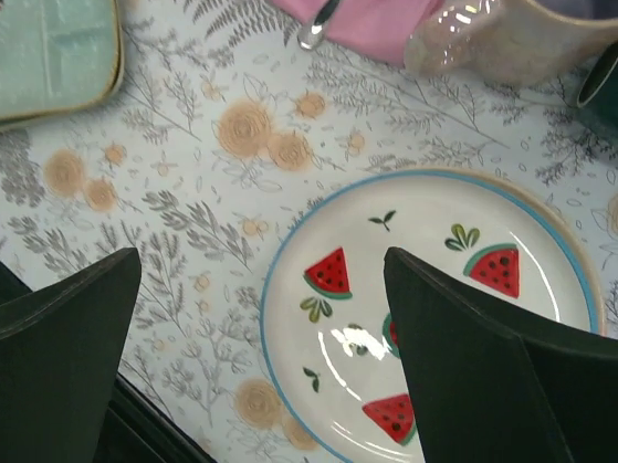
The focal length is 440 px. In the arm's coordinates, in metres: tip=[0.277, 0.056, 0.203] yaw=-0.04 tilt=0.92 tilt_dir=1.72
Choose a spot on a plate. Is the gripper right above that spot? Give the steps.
Plate: at (471, 224)
Where the gripper would land: (318, 235)
Error right in the image ≈ 0.100 m
Error up in the image ≈ 0.009 m
Image right, in the arm's axes = (cos(yaw), sin(yaw)) = (cos(-0.04), sin(-0.04)) = (0.999, -0.040)
Image up, in the arm's axes = (-sin(yaw), cos(yaw)) = (0.040, 0.999)
Move = error right · image right + error up · image up = 0.100 · (0.999, -0.040) + 0.009 · (0.040, 0.999) = (0.100, 0.005) m
Target = tip + move = (0.277, 0.056) + (0.100, 0.005) = (0.377, 0.061) m
Length of the move = √(0.100² + 0.005²) = 0.100 m
Lined up (within 0.02 m)? 0.100 ≥ 0.02, so no
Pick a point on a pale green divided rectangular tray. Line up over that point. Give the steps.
Pale green divided rectangular tray: at (14, 31)
Where the gripper would land: (318, 235)
Error right in the image ≈ -0.259 m
Error up in the image ≈ 0.170 m
Image right, in the arm's axes = (cos(yaw), sin(yaw)) = (cos(-0.04), sin(-0.04)) = (0.999, -0.040)
Image up, in the arm's axes = (-sin(yaw), cos(yaw)) = (0.040, 0.999)
Move = error right · image right + error up · image up = -0.259 · (0.999, -0.040) + 0.170 · (0.040, 0.999) = (-0.252, 0.180) m
Target = tip + move = (0.277, 0.056) + (-0.252, 0.180) = (0.025, 0.236) m
Length of the move = √((-0.252)² + 0.180²) = 0.310 m
Lined up before moving (within 0.02 m)? 0.310 ≥ 0.02, so no
